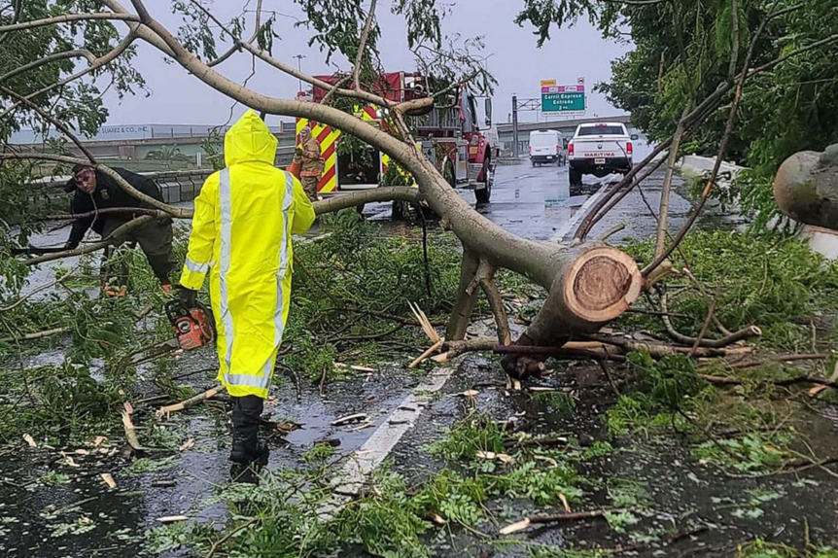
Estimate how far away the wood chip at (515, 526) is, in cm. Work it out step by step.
Endpoints: (499, 533), (530, 521)
Actual size ≈ 12.7 cm
Size in pixels = √((530 − 499)² + (533 − 521)²) = 33 px
Focal length ≈ 840 px
Distance from the camera = focal length × actual size ÷ size in pixels = 840 × 12.7 ÷ 33 = 323.3 cm
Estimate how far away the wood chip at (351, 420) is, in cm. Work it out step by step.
Endpoints: (330, 423), (367, 415)
Actual size ≈ 20.7 cm
Size in pixels = √((367 − 330)² + (423 − 415)²) = 38 px
Distance from the camera = focal length × actual size ÷ size in pixels = 840 × 20.7 ÷ 38 = 457.6 cm
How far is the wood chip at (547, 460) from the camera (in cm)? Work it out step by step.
Endpoints: (533, 456), (558, 465)
Actual size ≈ 12.4 cm
Size in pixels = √((558 − 533)² + (465 − 456)²) = 27 px
Distance from the camera = focal length × actual size ÷ size in pixels = 840 × 12.4 ÷ 27 = 385.8 cm
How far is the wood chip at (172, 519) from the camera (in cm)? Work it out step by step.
Endpoints: (157, 521), (188, 517)
Actual size ≈ 12.5 cm
Size in pixels = √((188 − 157)² + (521 − 517)²) = 31 px
Distance from the camera = focal length × actual size ÷ size in pixels = 840 × 12.5 ÷ 31 = 338.7 cm
